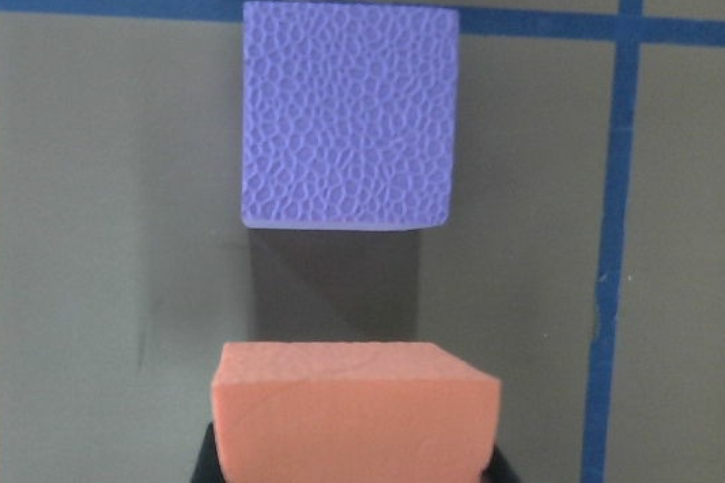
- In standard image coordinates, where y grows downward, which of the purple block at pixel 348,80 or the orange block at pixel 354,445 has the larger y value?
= the orange block
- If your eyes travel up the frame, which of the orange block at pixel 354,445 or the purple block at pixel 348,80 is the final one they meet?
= the purple block
